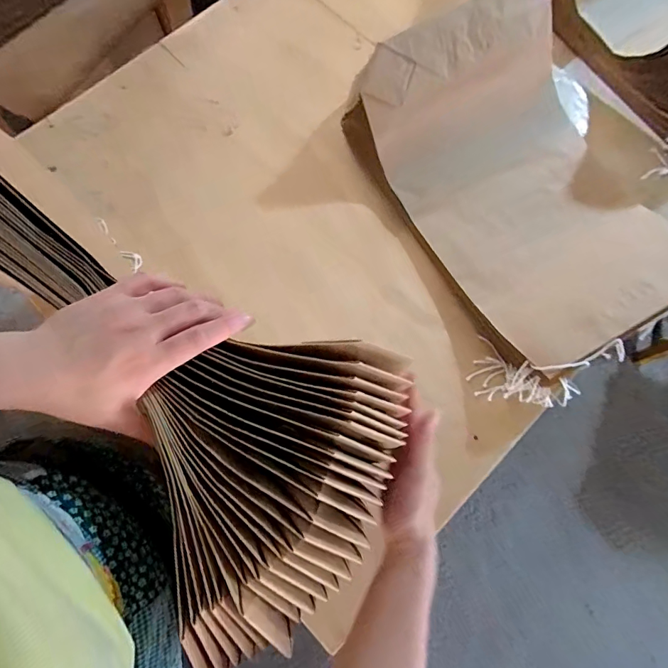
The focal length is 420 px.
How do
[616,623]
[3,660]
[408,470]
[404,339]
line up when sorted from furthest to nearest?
[616,623]
[404,339]
[408,470]
[3,660]

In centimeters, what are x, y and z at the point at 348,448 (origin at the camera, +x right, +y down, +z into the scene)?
(1.0, 8.9, 32.0)

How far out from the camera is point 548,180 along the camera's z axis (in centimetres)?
73.6

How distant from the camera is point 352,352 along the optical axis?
314 millimetres

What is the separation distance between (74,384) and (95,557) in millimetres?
121

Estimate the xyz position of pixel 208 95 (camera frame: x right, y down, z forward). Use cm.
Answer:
(-24.5, -45.8, 79.5)

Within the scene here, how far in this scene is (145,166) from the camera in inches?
29.66

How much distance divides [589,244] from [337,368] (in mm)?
596

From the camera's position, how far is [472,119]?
70.4 centimetres

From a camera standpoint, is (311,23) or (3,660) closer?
(3,660)

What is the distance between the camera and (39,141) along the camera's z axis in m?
0.725

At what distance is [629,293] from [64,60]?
4.363ft

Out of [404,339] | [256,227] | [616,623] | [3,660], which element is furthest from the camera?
[616,623]

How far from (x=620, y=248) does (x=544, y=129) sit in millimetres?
237

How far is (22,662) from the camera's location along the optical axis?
0.174 m

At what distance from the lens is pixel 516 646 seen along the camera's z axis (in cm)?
116.5

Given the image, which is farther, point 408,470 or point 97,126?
point 97,126

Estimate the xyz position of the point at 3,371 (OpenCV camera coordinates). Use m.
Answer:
(-0.208, 0.024, 0.249)

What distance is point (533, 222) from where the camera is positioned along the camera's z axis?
2.370 ft

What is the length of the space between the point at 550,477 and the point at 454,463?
0.953 metres

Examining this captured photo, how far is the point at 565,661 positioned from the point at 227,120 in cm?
151.2

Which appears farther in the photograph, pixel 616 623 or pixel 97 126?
pixel 616 623

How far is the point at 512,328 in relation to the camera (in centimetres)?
63.7
